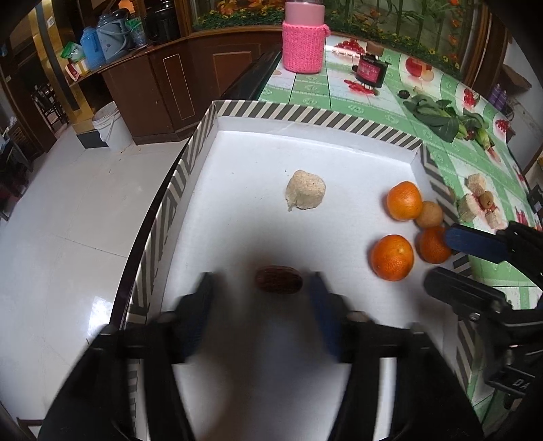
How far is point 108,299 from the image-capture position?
81.8 centimetres

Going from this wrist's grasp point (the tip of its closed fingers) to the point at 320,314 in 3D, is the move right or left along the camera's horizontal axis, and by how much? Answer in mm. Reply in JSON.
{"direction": "right", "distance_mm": 28}

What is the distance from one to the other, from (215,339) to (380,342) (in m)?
0.093

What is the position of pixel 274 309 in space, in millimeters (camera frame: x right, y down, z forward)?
(8, 54, 122)

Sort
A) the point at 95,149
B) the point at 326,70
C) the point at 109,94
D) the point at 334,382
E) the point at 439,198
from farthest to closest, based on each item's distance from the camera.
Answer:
the point at 95,149
the point at 109,94
the point at 326,70
the point at 439,198
the point at 334,382

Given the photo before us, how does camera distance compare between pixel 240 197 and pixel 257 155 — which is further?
pixel 257 155

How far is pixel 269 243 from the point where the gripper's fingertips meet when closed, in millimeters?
25

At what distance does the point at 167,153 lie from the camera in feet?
4.248

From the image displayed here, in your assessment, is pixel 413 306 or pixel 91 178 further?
pixel 91 178

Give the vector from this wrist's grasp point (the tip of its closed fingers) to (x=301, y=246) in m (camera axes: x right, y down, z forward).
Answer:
(0.028, -0.018, 0.012)

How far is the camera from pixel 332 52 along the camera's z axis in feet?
1.171

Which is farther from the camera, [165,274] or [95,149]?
[95,149]

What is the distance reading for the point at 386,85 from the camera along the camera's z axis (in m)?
0.310

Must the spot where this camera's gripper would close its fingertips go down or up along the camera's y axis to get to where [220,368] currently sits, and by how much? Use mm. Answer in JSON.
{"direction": "down", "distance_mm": 54}

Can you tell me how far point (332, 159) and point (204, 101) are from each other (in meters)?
1.374

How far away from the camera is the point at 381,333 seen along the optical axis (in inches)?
2.55

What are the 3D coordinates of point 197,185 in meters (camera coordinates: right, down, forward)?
(-0.052, -0.030, 0.163)

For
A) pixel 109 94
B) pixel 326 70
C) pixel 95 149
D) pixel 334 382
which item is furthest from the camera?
pixel 95 149

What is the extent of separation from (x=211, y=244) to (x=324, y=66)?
435mm

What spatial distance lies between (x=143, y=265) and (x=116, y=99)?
155.5 cm

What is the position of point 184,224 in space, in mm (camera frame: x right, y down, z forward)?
(-56, 1, 146)

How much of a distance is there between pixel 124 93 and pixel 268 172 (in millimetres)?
1436

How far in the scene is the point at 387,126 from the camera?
16.3 centimetres

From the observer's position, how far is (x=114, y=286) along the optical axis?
0.856 metres

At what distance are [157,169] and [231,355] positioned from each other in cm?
136.9

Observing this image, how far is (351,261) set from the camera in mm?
137

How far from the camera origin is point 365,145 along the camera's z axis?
184 millimetres
